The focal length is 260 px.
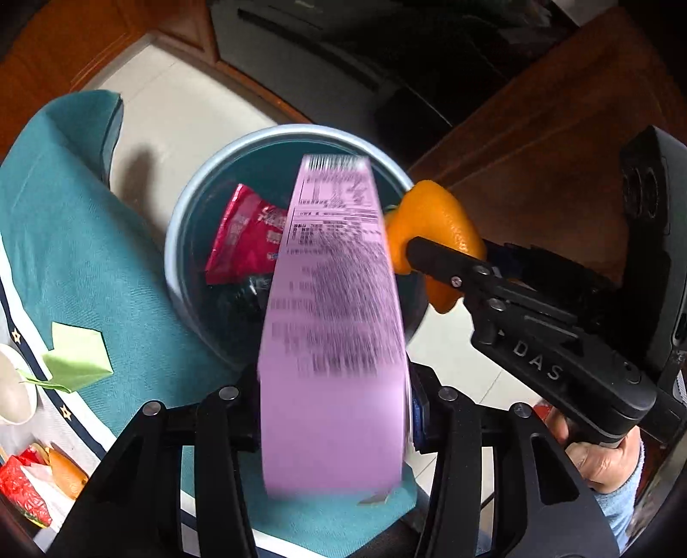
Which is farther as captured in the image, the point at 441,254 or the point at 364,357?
the point at 441,254

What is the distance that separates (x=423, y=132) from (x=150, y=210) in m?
0.677

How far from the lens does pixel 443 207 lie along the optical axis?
0.135 metres

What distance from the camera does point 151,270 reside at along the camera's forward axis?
5.91 inches

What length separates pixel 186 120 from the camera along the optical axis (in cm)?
58.8

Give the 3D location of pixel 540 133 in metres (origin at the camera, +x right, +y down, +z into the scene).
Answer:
(0.239, -0.171, 0.205)

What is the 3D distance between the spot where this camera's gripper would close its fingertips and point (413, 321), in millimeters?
120

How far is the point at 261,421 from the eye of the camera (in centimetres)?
6.8

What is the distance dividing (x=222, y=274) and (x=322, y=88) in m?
0.394

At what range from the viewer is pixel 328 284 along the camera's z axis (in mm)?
94

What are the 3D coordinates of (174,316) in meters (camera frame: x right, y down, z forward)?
(-0.099, 0.023, 0.140)

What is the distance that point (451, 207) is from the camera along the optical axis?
0.135 m

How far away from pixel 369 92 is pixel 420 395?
0.437 meters

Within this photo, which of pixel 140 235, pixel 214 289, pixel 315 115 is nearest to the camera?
pixel 140 235

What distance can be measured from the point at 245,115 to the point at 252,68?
0.173 metres

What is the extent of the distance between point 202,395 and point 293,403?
10.2cm

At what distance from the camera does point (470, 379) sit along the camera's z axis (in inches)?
28.80

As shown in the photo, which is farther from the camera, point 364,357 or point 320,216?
point 320,216

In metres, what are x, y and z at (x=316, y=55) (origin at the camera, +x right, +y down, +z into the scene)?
(-0.035, -0.383, 0.332)

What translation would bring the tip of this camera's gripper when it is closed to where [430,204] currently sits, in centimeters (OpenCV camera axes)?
(5.3, -7.7, 0.7)

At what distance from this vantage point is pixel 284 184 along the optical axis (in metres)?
0.287

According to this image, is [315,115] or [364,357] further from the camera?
[315,115]

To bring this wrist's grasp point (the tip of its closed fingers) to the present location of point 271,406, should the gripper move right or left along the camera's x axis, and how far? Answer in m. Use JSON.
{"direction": "left", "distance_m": 0.019}

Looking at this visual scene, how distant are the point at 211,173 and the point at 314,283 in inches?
6.58

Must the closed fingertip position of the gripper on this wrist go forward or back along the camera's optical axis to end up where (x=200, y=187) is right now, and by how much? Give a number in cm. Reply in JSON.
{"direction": "forward", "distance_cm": 6.2}

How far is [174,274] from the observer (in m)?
0.180

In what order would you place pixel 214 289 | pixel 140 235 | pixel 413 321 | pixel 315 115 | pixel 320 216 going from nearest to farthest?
pixel 320 216 → pixel 140 235 → pixel 413 321 → pixel 214 289 → pixel 315 115
